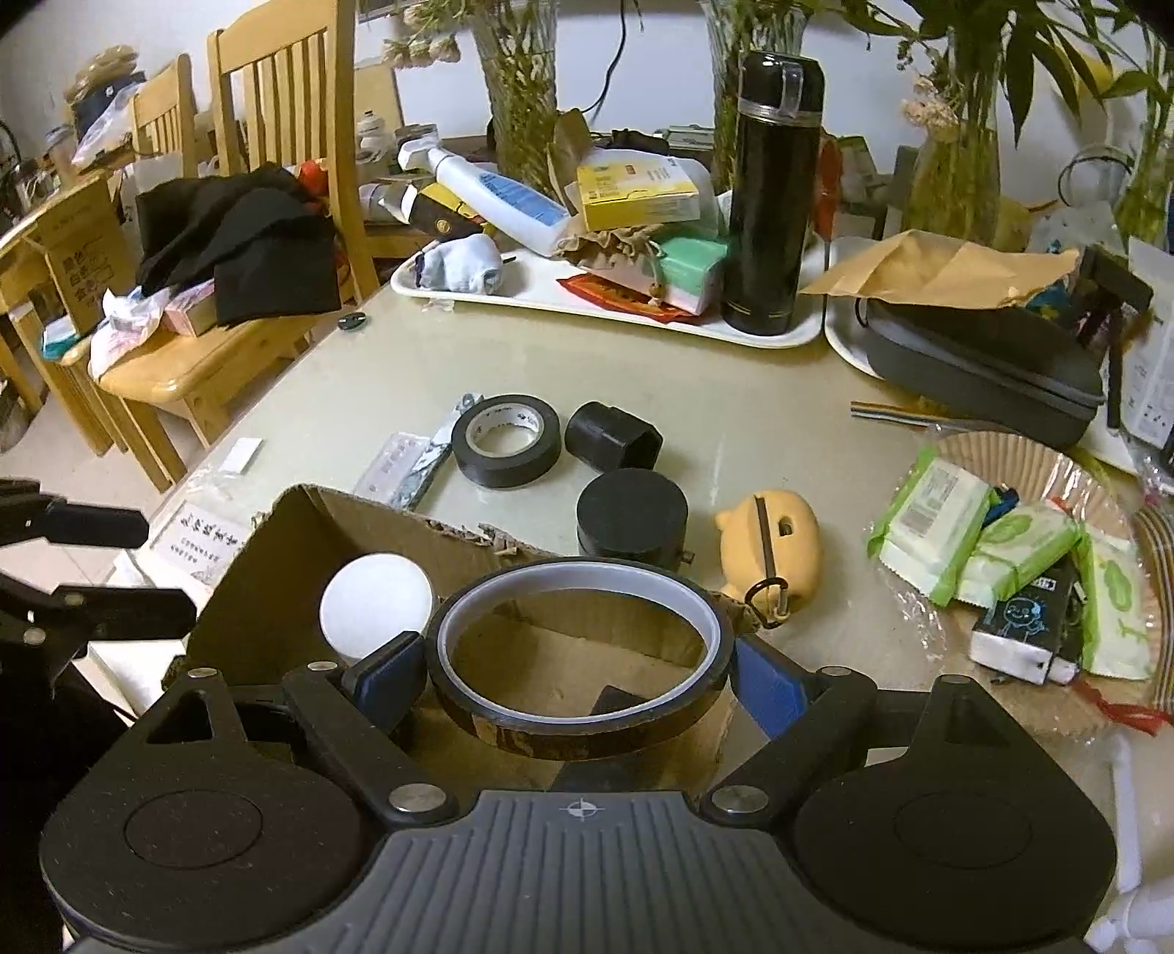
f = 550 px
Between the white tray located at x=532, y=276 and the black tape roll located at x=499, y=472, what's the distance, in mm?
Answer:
Looks like 277 millimeters.
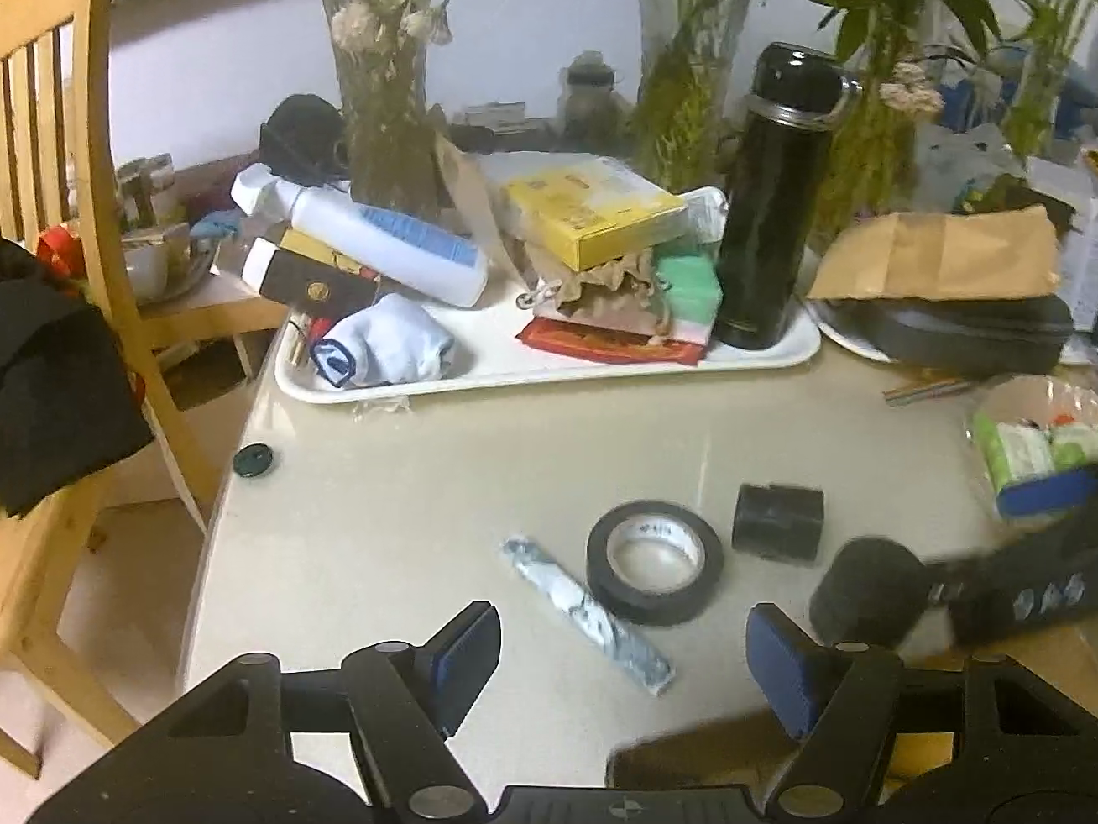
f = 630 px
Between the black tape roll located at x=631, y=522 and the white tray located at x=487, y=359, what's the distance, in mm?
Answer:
Looks like 185 millimeters.
